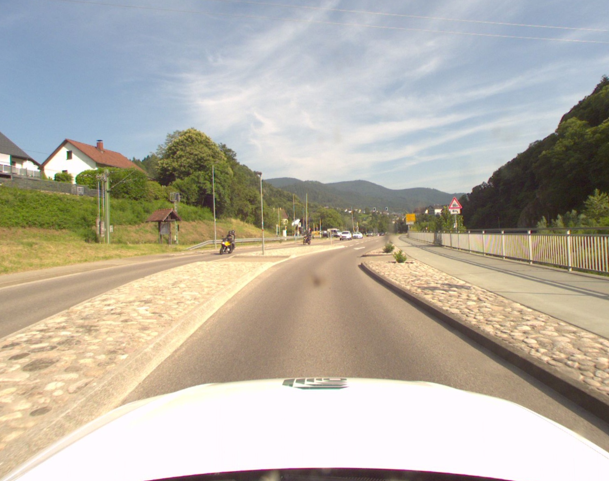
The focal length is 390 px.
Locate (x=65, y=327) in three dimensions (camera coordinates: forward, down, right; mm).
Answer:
(5402, 1158, -3221)

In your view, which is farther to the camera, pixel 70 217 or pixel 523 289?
pixel 70 217

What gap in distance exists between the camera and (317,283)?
12.0m

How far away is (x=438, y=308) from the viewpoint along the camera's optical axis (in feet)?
22.2

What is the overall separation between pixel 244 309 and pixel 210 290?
2.04 m

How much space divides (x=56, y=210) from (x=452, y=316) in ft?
152

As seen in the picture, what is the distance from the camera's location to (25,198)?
4135cm

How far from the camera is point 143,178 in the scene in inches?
2639

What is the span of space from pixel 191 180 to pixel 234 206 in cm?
920

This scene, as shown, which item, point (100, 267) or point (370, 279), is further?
point (100, 267)

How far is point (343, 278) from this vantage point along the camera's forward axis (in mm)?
13162

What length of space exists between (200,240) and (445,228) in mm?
38141

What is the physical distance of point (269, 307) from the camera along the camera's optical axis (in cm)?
779

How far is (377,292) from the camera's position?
31.5ft

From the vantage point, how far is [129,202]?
5396 cm

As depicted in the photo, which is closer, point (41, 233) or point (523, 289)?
point (523, 289)

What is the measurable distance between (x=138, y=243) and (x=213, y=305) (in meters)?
42.1

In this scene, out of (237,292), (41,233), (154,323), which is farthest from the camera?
(41,233)

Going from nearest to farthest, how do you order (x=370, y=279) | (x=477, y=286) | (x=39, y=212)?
(x=477, y=286) → (x=370, y=279) → (x=39, y=212)

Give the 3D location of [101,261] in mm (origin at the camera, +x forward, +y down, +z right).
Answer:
(22142, 1151, -11246)

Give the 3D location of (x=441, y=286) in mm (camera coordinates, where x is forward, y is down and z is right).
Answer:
(9313, 1078, 3258)

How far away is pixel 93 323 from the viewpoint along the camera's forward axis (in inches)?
219

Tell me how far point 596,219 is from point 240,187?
69.6m
